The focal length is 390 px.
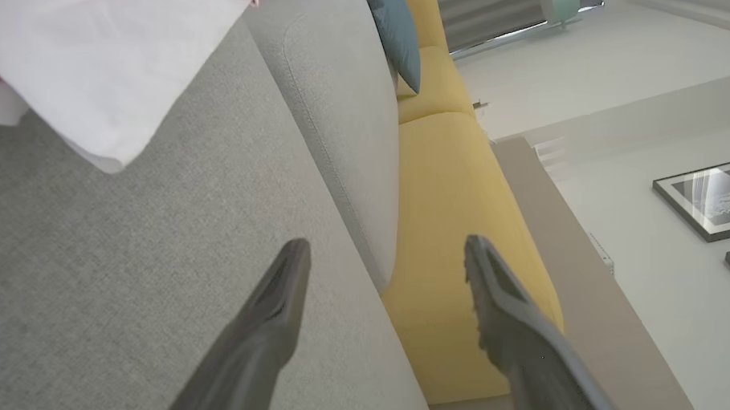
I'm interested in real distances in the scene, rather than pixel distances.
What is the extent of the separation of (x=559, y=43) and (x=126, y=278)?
345.5 centimetres

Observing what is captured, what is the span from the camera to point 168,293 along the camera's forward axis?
7.75 inches

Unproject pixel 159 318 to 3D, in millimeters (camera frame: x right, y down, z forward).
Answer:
(-98, 54, 188)

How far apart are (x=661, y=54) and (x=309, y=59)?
2.469 metres

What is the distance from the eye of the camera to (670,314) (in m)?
1.202

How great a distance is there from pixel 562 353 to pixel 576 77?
8.824 feet

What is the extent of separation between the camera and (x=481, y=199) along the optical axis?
1.086 meters

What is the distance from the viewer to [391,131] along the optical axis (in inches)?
48.92

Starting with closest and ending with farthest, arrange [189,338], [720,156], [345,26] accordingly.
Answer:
[189,338]
[345,26]
[720,156]

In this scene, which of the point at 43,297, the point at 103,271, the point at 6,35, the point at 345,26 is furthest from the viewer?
the point at 345,26

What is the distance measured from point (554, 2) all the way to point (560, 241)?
2.401 metres

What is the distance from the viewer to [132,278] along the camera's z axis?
0.181m

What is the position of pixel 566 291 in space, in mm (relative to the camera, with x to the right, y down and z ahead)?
(589, 253, 1107)

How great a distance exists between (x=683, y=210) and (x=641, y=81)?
2.772 feet

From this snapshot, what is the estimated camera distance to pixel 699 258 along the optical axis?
1332mm

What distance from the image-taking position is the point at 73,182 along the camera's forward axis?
0.166 meters

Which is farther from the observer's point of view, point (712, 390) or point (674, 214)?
point (674, 214)

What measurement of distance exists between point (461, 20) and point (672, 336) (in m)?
3.167

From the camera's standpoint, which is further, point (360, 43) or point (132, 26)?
point (360, 43)

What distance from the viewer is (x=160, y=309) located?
0.190 metres

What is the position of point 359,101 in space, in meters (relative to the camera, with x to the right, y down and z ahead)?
(-0.011, -0.212, 0.811)

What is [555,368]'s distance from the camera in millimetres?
64
